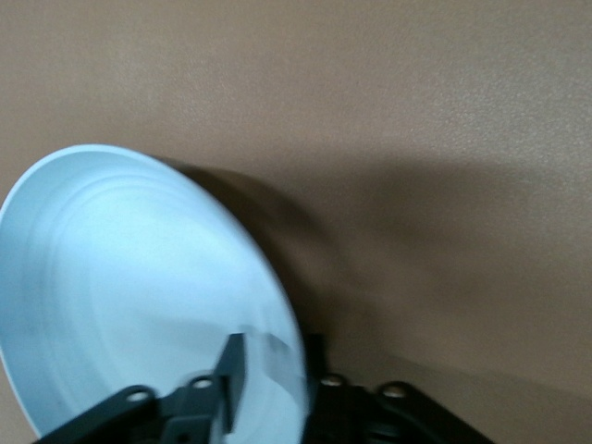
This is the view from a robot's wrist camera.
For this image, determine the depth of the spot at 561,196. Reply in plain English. The estimated depth of the spot at 561,196 from the camera is 11.9cm.
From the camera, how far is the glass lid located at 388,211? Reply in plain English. I can't answer that: there isn't a glass lid in the photo.
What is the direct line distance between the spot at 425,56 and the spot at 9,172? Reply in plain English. Going straight from the spot at 425,56 to the spot at 9,172 covers 25.6cm.
